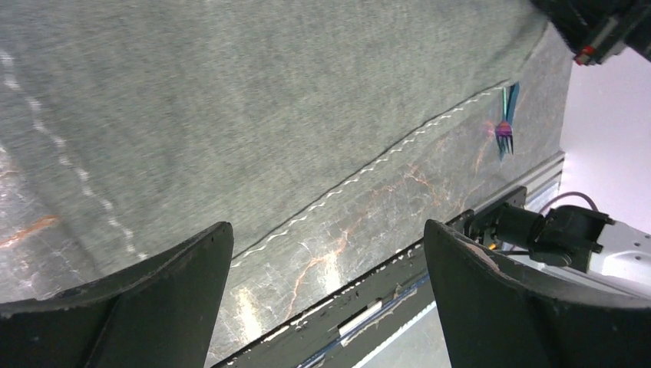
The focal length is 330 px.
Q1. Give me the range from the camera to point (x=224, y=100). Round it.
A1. The camera is 23 cm from point (x=224, y=100).

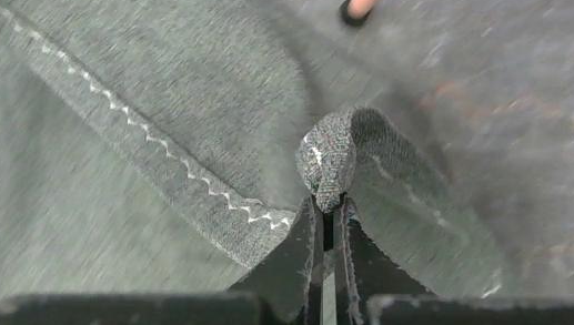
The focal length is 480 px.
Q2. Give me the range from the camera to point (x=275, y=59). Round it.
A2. The camera is 31 cm from point (x=275, y=59).

